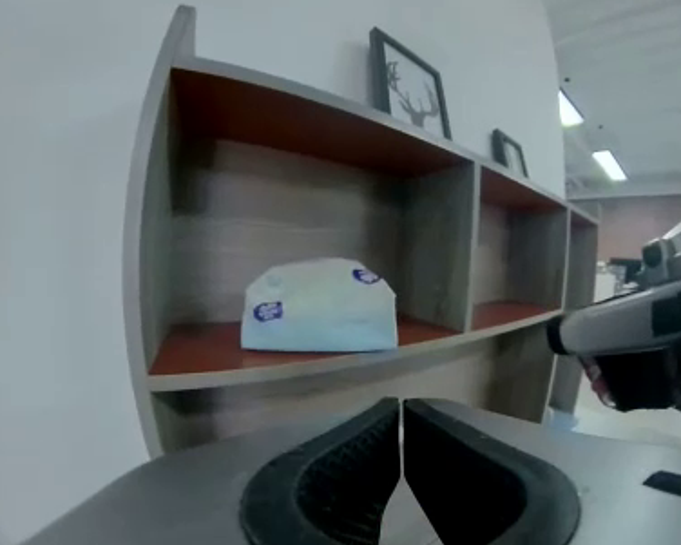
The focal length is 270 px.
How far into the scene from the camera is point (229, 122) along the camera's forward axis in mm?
241

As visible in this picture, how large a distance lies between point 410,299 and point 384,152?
0.673 feet

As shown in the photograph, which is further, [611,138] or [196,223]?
[611,138]

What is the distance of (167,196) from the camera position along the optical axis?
23.6 centimetres

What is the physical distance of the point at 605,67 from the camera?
1.286 metres

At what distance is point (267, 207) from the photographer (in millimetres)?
316

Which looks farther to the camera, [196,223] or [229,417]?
[229,417]

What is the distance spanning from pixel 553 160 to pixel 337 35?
0.696 metres

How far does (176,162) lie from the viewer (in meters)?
0.250

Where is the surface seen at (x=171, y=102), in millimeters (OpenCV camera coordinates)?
(-134, -127, 179)

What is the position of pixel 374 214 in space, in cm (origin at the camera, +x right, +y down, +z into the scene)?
(4.6, -8.2, 37.9)

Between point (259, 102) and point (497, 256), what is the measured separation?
1.688ft

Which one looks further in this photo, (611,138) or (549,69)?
(611,138)

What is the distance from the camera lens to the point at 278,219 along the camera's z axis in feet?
1.058

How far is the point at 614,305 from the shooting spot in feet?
0.335

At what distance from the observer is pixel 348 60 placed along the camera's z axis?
331mm

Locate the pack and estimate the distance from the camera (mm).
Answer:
(319,306), 223 mm

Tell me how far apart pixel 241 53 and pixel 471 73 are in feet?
1.450
